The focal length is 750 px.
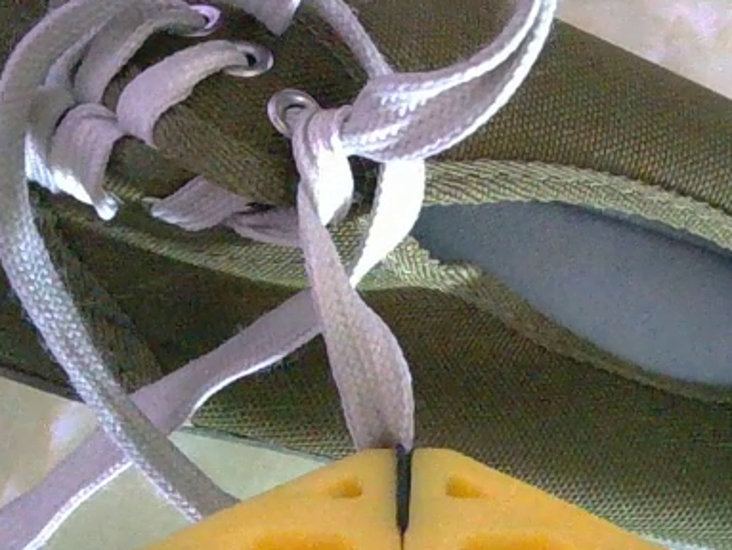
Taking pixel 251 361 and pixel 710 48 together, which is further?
pixel 710 48

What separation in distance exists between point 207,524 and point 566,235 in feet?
0.258

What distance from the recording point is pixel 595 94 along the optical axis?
112mm

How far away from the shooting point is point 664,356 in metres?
0.128

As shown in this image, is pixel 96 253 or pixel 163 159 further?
pixel 96 253

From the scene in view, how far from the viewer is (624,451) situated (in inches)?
4.81

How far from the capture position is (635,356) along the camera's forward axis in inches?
5.03

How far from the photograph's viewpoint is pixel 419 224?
12.5 cm

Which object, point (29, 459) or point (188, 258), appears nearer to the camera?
point (188, 258)

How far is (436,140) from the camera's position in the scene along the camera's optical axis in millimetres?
83

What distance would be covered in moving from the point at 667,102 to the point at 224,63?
0.227 feet

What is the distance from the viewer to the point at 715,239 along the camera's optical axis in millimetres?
117

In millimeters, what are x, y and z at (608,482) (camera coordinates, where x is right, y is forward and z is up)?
(39, 121, -33)

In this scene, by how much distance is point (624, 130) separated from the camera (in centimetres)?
11.1

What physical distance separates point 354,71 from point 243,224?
1.01 inches

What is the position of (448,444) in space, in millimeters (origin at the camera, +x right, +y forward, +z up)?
(13, 121, -27)

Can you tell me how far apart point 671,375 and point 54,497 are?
0.358ft

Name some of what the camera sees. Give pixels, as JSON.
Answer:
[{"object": "flat white lace", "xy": [339, 306]}]
